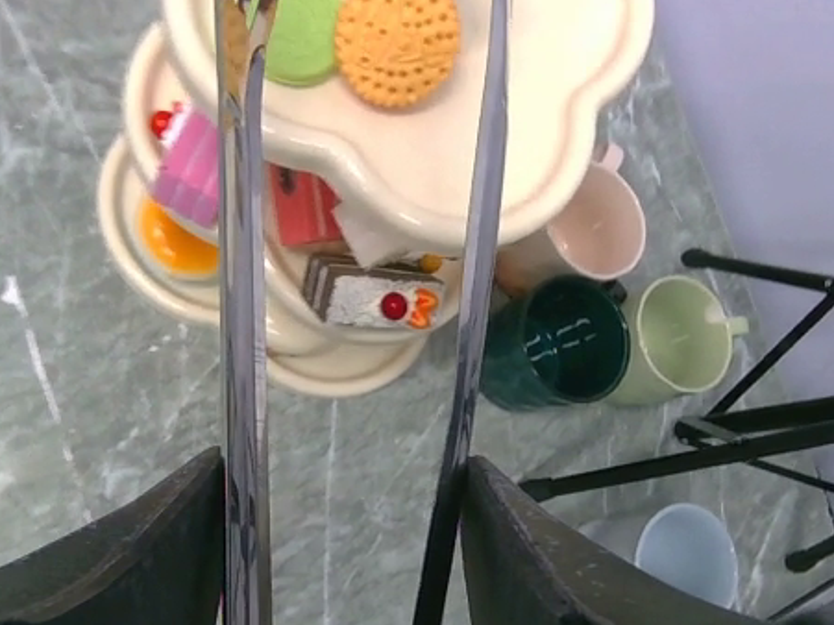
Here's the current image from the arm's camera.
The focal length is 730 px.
1. Assuming the lens faces north, is the round tan biscuit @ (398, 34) east or west of the dark green mug?
west
2. From the camera's view, does putting your hand on the right side of the dark green mug and pushing move the dark green mug toward the round tan biscuit?
yes
3. In a NumPy image array indexed as img[row, col] with row 0 at the top, is the row index of the dark green mug smaller than that of the round tan biscuit?
no
4. If a cord tied at the lens exactly reached the dark green mug, would it be too short for the round tan biscuit?
no
